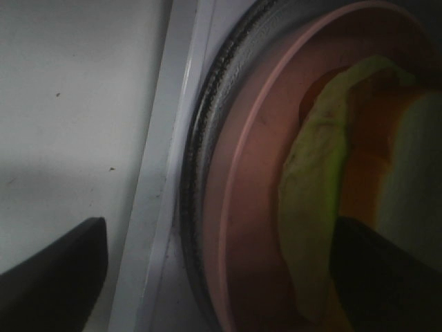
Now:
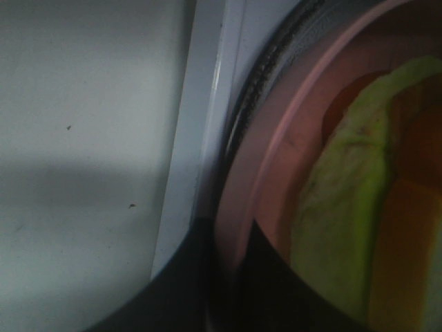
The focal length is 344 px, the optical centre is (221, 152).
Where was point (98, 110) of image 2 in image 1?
[84, 81]
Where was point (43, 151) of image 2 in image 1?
[35, 114]
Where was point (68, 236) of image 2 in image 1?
[54, 192]
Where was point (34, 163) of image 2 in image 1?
[26, 124]
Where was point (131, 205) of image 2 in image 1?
[111, 169]
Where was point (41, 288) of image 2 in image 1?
[29, 236]
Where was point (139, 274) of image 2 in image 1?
[117, 230]
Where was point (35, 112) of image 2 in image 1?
[29, 79]
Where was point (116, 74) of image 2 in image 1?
[101, 51]
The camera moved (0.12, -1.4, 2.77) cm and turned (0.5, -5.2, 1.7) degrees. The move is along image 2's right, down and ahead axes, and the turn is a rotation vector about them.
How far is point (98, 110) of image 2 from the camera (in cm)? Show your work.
Same point in image 1: (84, 81)
Lens distortion: small
Corrected for the turn = (84, 81) rotated by (-0.5, 5.2, -1.7) degrees = (117, 90)
Disparity in y = 90 - 110 = -20 px
Pixels from centre = 90 - 152 = -62 px
Depth = (focal length * move down - pixels from centre * move ahead) / disparity = (344 * (-1.4) - (-62) * 2.77) / (-20) = (-481.6 - (-171.74)) / (-20) = -309.86 / (-20) = 15.5 cm
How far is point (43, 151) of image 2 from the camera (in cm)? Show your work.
Same point in image 1: (35, 114)
Lens distortion: small
Corrected for the turn = (35, 114) rotated by (-0.5, 5.2, -1.7) degrees = (73, 123)
Disparity in x = 73 - 43 = 30 px
Pixels from centre = 73 - 221 = -148 px
Depth = (focal length * move right - pixels from centre * move ahead) / disparity = (344 * 0.12 - (-148) * 2.77) / 30 = (41.28 - (-409.96)) / 30 = 451.24 / 30 = 15.0 cm
